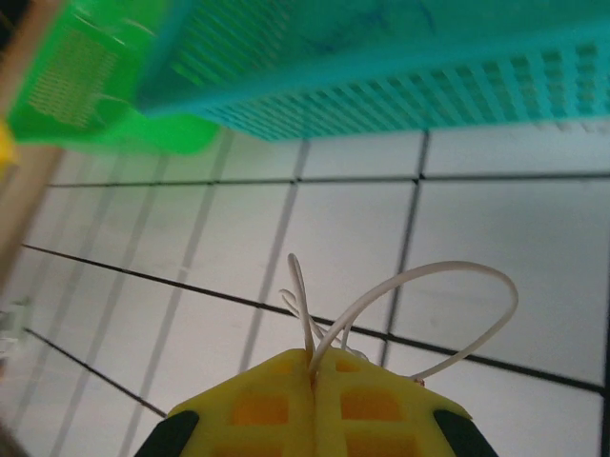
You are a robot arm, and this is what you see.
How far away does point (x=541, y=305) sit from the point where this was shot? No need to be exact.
18 cm
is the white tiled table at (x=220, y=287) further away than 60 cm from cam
no
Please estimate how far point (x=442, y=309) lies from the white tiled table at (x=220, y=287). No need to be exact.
18 cm
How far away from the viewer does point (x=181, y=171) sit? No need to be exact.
40 cm
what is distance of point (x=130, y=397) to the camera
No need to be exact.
32 cm
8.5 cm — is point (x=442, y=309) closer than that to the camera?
no
